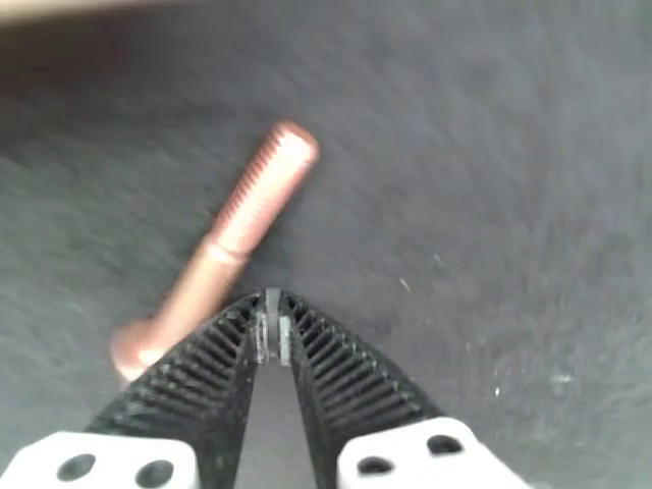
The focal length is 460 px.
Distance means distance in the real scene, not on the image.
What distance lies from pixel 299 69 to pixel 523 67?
5.0 cm

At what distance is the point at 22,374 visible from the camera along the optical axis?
0.16 metres

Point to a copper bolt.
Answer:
[242, 216]

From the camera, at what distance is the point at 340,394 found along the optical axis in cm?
8.7

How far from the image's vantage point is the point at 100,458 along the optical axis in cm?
6.8

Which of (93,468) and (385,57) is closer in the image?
(93,468)

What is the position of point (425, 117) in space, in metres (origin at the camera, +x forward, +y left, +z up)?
(0.110, -0.026, 0.028)

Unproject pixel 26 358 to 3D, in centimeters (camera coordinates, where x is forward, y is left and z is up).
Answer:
(15.6, 9.7, -4.0)

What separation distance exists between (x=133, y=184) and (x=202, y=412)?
0.06 meters

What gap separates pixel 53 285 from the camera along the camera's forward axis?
139 mm

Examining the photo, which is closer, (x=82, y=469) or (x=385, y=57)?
(x=82, y=469)

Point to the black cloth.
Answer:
(490, 153)

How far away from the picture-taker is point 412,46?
10.1 centimetres

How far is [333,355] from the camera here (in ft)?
0.32

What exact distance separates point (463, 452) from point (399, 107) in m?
0.07

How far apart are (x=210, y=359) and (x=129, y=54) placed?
68 mm

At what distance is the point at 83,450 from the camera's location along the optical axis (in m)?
0.07

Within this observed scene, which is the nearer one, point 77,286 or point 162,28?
point 162,28

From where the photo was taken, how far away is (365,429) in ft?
0.26
